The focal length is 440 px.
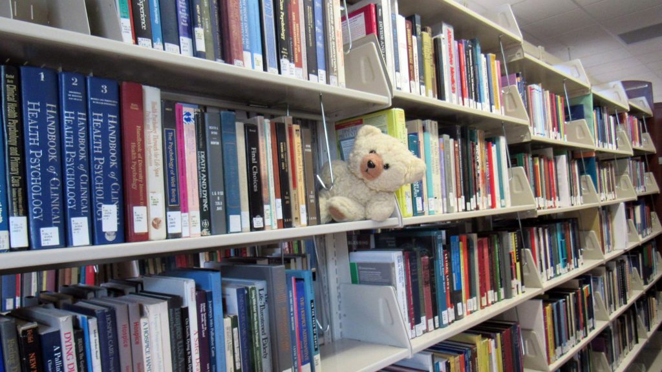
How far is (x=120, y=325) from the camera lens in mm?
736

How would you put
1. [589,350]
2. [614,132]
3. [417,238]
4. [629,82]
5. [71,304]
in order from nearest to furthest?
[71,304]
[417,238]
[589,350]
[614,132]
[629,82]

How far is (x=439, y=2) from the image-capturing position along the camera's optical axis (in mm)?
1548

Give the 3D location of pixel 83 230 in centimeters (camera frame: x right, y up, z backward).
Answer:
(-39, -7, -68)

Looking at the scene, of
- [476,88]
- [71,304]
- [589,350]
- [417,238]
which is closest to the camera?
[71,304]

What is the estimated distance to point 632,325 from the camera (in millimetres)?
3357

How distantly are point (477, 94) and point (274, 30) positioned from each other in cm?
100

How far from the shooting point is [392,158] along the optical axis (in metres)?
1.15

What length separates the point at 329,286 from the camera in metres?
1.37

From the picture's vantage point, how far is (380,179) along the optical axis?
1.15 metres

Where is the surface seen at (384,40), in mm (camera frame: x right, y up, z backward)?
(158, 432, -1293)

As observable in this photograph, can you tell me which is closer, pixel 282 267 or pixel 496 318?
pixel 282 267

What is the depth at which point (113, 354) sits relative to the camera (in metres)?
0.73

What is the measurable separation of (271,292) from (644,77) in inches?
260

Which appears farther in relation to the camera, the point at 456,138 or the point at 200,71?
the point at 456,138

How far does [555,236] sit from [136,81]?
7.06 feet

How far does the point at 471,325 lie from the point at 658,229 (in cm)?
361

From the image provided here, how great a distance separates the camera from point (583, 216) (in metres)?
2.84

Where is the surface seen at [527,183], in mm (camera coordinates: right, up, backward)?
(836, 12, -1858)

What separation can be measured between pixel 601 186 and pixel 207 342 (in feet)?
9.93

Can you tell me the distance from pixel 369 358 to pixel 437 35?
109cm

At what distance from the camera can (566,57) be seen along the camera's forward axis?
4465mm

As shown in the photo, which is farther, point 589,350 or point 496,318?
point 589,350
